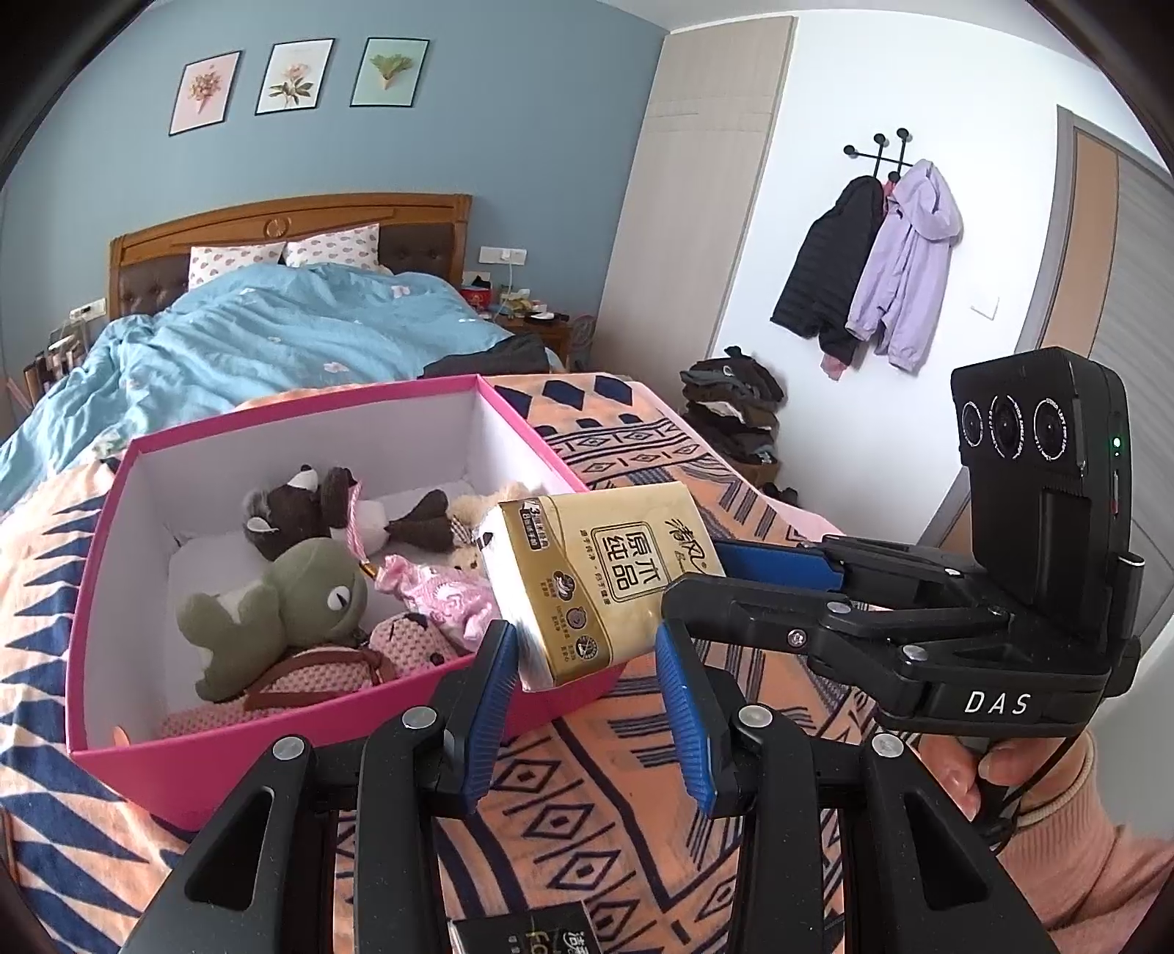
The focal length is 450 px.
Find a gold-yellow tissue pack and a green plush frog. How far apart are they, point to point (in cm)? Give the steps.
Gold-yellow tissue pack: at (599, 580), depth ≈ 12.1 cm
Green plush frog: at (294, 602), depth ≈ 19.9 cm
Gap across the image ≈ 16.2 cm
Depth gap = 19.9 − 12.1 = 7.8 cm
Total distance = √(gap across the image² + depth gap²) = √(16.2² + 7.8²) = 18.0 cm
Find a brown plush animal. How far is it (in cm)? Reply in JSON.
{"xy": [309, 507], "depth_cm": 25.4}
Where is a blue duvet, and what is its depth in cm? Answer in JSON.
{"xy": [279, 338], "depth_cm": 88.4}
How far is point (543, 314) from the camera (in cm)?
190.4
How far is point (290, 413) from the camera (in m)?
0.258
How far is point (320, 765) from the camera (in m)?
0.063
